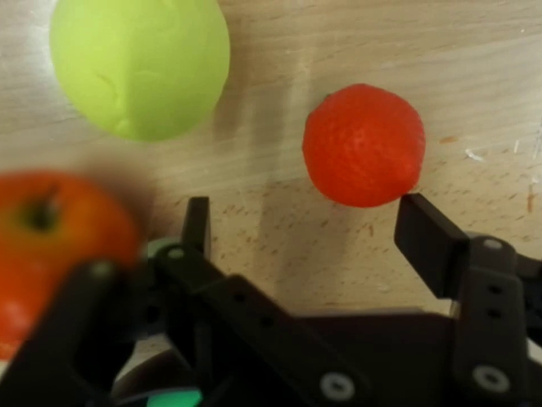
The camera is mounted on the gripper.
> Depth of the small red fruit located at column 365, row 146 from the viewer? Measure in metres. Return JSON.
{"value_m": 0.136}
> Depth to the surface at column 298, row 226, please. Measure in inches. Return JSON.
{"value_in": 7.5}
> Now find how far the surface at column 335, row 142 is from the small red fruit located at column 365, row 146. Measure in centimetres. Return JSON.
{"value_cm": 1.0}
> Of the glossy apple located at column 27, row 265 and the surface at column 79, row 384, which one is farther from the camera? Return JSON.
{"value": "glossy apple located at column 27, row 265"}
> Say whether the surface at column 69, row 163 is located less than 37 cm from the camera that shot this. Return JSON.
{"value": true}
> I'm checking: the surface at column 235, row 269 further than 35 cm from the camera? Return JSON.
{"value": false}
